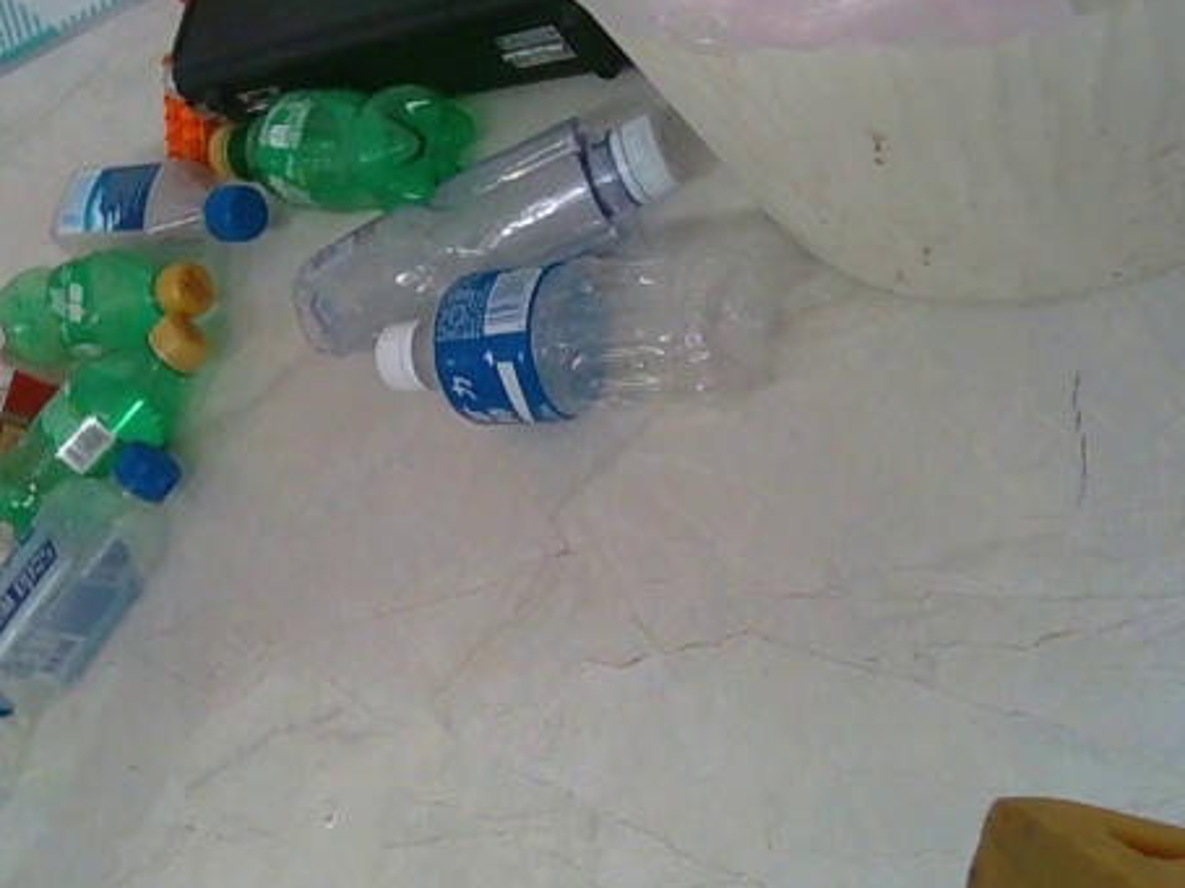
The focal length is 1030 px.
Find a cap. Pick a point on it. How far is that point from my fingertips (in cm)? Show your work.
Where the fingertips would meet: at (460, 863), depth ≈ 9.3 cm
Cap: at (238, 212), depth ≈ 54.7 cm
Ahead = object depth - fingertip depth = 54.7 - 9.3 = 45.4 cm
Right of the fingertips ≈ -11.1 cm
Down from the fingertips ≈ -17.7 cm
Straight-line distance = √(ahead² + right² + down²) = √(45.4² + (-11.1)² + (-17.7)²) = 50.0 cm
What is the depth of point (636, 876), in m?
0.370
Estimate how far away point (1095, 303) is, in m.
0.333
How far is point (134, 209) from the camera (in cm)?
56.7
